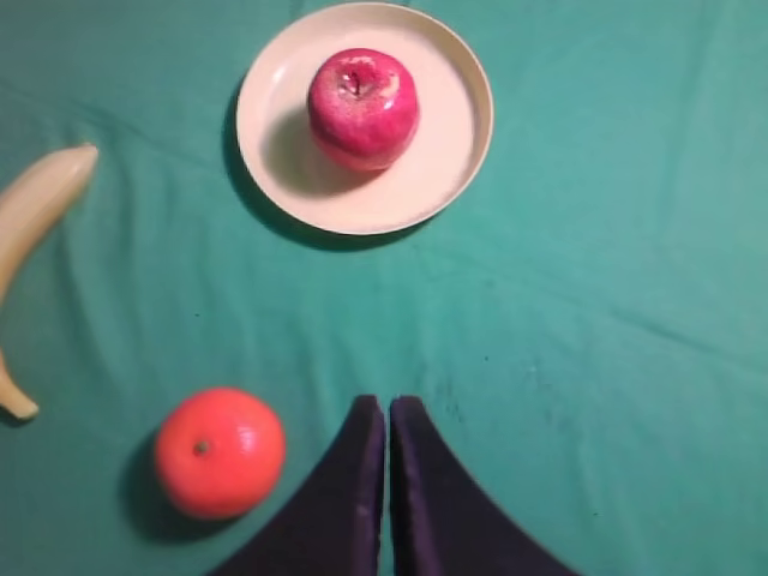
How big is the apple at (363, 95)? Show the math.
Real span ~ 7.6 cm
Edges: (363, 48), (363, 171)
Span in the image = 171 - 48 = 123 px
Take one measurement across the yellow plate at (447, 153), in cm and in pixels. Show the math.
Real span ~ 18.7 cm
Edges: (235, 118), (493, 118)
Span in the image = 493 - 235 = 258 px
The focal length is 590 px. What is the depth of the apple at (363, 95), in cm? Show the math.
Depth = focal length * real span / span in the image = 590 * 7.6 / 123 = 36.5 cm
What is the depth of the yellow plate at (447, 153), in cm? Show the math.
Depth = focal length * real span / span in the image = 590 * 18.7 / 258 = 42.8 cm
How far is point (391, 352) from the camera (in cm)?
40.0
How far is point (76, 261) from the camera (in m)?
0.41
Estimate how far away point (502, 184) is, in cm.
43.6
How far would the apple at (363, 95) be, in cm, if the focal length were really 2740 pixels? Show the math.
Depth = focal length * real span / span in the image = 2740 * 7.6 / 123 = 169.3 cm
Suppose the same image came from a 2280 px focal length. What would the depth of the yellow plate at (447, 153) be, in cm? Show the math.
Depth = focal length * real span / span in the image = 2280 * 18.7 / 258 = 165.3 cm
